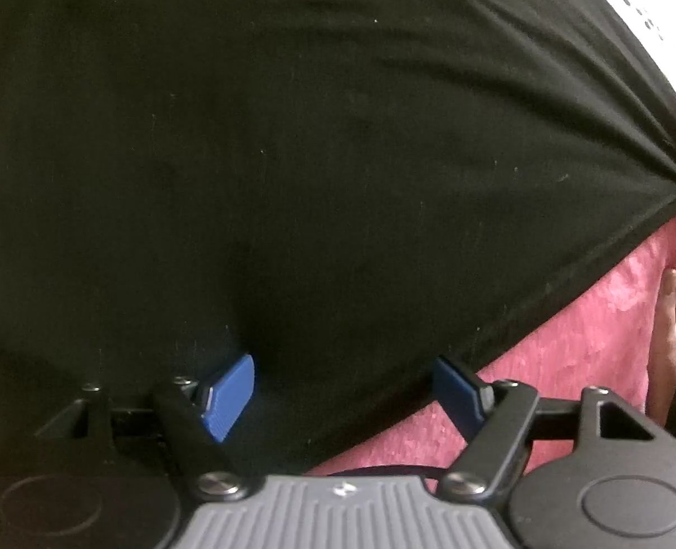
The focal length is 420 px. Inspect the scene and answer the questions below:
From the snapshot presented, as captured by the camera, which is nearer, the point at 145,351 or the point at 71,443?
the point at 71,443

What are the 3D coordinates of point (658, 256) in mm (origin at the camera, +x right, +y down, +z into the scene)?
(204, -10, 207)

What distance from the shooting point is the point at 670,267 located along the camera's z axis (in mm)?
207

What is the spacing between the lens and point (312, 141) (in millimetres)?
175

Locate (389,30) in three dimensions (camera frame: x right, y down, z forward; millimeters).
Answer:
(27, -129, 192)

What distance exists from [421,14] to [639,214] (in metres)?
0.179

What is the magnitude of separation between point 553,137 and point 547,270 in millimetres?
77

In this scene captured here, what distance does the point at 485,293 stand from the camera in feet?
0.595

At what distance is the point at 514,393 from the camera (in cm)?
9.1

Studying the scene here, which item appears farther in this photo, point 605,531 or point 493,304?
point 493,304

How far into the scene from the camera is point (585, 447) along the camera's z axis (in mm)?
63

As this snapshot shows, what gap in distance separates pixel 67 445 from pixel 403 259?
144 millimetres

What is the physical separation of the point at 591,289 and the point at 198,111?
216mm

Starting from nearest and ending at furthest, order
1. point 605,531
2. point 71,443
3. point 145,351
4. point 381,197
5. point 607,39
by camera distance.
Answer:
point 605,531
point 71,443
point 145,351
point 381,197
point 607,39

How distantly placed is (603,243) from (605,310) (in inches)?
1.47

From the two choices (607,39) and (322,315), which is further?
(607,39)

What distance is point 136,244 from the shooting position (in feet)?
0.511

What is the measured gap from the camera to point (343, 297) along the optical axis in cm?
17.0

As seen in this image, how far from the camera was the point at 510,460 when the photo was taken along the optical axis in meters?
0.065

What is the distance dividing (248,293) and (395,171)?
0.083 m

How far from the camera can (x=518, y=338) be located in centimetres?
18.2

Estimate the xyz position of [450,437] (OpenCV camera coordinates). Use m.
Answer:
(0.050, 0.074, 0.173)

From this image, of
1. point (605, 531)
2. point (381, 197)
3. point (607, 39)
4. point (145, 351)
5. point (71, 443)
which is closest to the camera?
point (605, 531)
